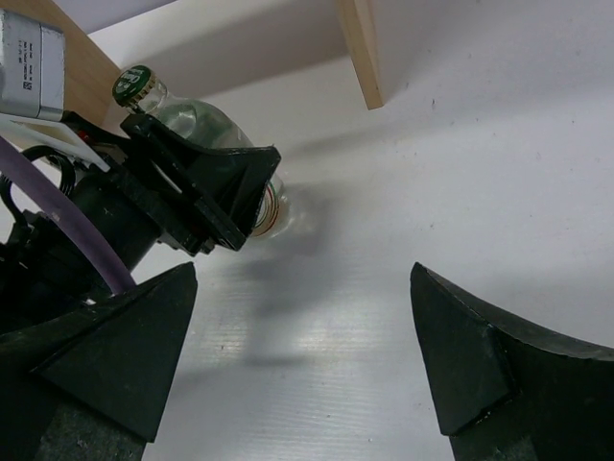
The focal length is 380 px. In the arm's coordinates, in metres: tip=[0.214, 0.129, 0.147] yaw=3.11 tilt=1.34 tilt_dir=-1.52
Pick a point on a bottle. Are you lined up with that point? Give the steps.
Bottle: at (139, 91)
Where the gripper would land if lowered straight down: (381, 337)
Error right in the image ~ -0.100 m
Error up in the image ~ 0.121 m
Image right, in the arm's axes = (cos(yaw), sin(yaw)) = (cos(3.11), sin(3.11)) = (-1.000, 0.032)
Image up, in the arm's axes = (-sin(yaw), cos(yaw)) = (-0.032, -1.000)
Move = error right * image right + error up * image up = -0.100 * (-1.000, 0.032) + 0.121 * (-0.032, -1.000) = (0.096, -0.124) m
Target = tip + move = (0.214, 0.129) + (0.096, -0.124) = (0.310, 0.005) m
Distance to move = sqrt(0.096**2 + (-0.124)**2) = 0.157 m
Lined up (within 0.02 m)? 0.157 >= 0.02, so no
